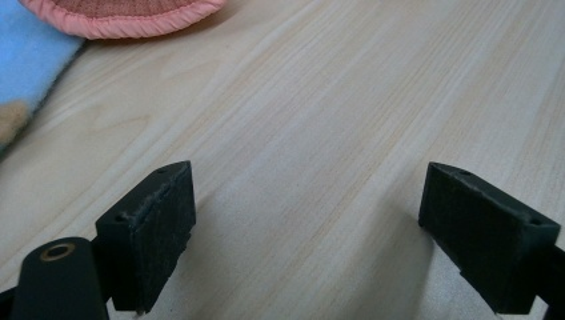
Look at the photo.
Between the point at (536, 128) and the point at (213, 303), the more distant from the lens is the point at (536, 128).
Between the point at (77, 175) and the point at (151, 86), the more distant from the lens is the point at (151, 86).
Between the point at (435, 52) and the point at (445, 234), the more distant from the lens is the point at (435, 52).
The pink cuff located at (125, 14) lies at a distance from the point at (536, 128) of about seven inches.
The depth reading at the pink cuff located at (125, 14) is five inches.
